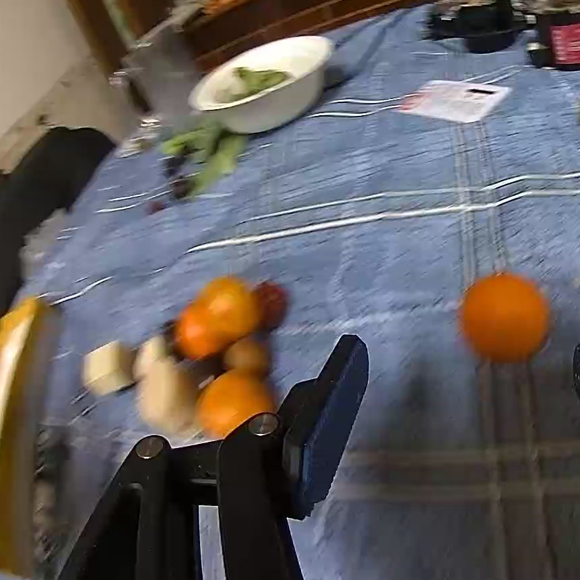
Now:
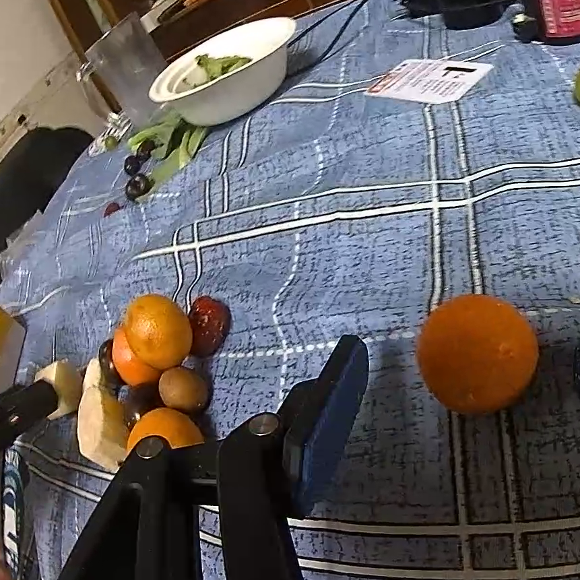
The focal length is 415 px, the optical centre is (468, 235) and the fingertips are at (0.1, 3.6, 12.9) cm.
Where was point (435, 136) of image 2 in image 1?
[463, 150]
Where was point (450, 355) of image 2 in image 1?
[484, 317]
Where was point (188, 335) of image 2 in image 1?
[255, 312]
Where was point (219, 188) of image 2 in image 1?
[269, 190]
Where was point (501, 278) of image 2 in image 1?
[519, 264]
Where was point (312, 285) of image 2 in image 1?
[364, 272]
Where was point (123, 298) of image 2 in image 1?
[179, 285]
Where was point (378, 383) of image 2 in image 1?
[421, 348]
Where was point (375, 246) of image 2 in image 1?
[416, 240]
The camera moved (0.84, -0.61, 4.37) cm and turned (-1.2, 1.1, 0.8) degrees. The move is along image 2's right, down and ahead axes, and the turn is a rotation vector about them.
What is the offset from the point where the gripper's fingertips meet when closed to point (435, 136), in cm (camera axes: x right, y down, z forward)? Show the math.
Same point in image 1: (463, 150)
Lens distortion: small
Without the rotation = (463, 150) rotated by (1.2, -1.1, -0.8) degrees = (454, 141)
Disparity in x = 454 − 435 = 19 px
Pixels from centre = 454 − 468 = -14 px
Depth = (focal length × move right − pixels from centre × move ahead) / disparity = (415 × 0.84 − (-14) × 4.37) / 19 = (348.6 − (-61.18)) / 19 = 409.78 / 19 = 21.6 cm
Right of the camera ≈ -1.8 cm
Down from the camera ≈ -5.3 cm
From the fingertips = (right, down, depth) − fingertips = (-1.8, -5.3, 21.6) − (0.1, 3.6, 12.9) = (-1.9, -8.9, 8.7) cm
Between the fingers? no
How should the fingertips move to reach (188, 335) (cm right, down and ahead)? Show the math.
Same point in image 1: (255, 312)
Lens distortion: too large to triangulate
Depth by eye ≈ 14.1 cm
Right of the camera ≈ -11.7 cm
Down from the camera ≈ 4.2 cm
From the fingertips = (right, down, depth) − fingertips = (-11.7, 4.2, 14.1) − (0.1, 3.6, 12.9) = (-11.8, 0.6, 1.2) cm
Between the fingers? no
